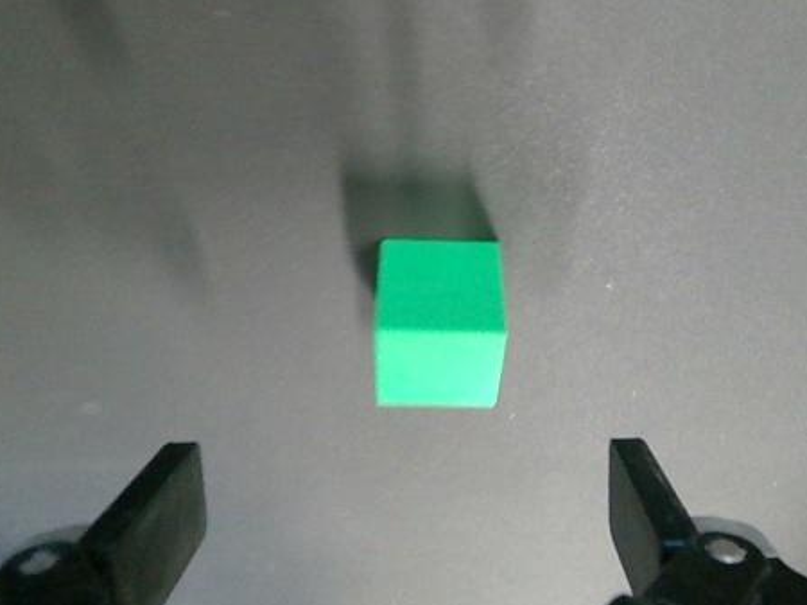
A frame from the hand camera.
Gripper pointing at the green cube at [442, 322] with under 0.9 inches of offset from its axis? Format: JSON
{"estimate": false}

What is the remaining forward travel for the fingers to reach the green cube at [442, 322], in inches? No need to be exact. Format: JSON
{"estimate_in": 1}

